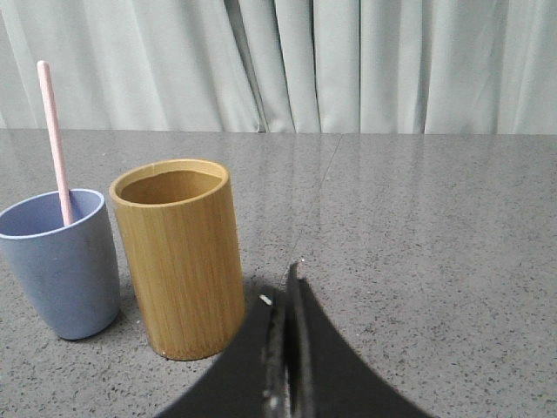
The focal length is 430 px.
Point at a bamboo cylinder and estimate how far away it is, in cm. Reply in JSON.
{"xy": [179, 256], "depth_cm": 28.1}
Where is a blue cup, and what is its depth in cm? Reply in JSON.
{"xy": [60, 262], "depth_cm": 30.6}
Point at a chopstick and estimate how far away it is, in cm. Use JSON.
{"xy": [55, 138], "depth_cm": 35.0}
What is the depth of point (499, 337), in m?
0.320
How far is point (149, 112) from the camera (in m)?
0.872
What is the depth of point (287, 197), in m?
0.559
